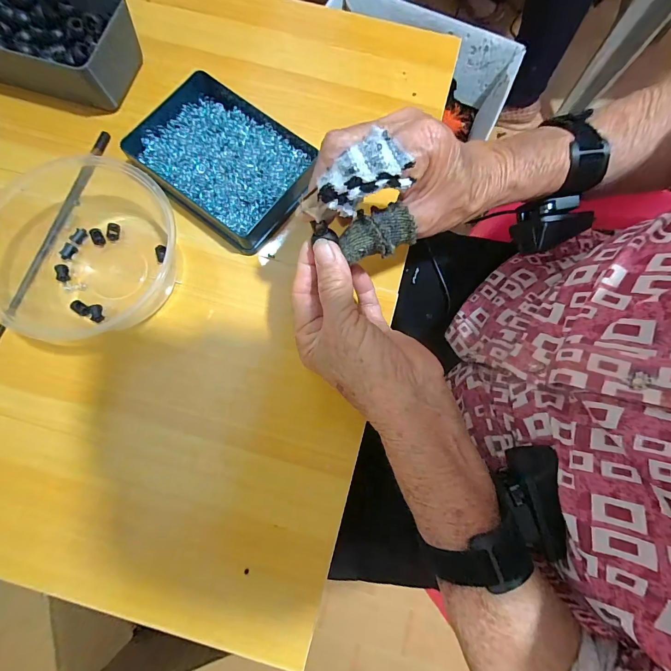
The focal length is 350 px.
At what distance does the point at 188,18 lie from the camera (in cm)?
37.1

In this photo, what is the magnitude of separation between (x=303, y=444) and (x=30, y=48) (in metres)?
0.44

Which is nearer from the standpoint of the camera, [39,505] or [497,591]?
[497,591]

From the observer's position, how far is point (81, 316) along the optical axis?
0.980ft

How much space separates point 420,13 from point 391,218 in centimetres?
73.9

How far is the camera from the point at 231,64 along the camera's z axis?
0.36 m

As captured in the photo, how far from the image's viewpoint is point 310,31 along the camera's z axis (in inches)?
14.66

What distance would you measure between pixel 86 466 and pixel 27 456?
49 millimetres

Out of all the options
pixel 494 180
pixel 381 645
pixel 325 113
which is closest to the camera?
pixel 494 180

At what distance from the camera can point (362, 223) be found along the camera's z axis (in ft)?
0.72

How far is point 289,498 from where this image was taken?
0.900ft

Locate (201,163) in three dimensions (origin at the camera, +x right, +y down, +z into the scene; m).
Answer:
(-0.123, -0.157, 0.320)

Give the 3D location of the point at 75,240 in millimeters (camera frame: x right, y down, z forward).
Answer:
(-229, -84, 308)

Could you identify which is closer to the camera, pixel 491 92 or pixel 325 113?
pixel 325 113

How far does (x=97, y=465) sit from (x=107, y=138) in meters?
0.30

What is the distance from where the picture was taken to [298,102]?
0.35 metres

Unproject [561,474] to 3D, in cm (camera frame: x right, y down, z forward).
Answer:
(13.7, 8.4, 21.1)

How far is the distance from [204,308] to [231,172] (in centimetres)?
12.6

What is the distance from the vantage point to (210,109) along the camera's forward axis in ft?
1.07

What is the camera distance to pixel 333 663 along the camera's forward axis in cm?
69.0

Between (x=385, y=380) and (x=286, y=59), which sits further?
(x=286, y=59)

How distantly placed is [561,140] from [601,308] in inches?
4.97

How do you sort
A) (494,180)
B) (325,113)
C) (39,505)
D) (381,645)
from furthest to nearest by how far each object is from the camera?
(381,645)
(325,113)
(39,505)
(494,180)
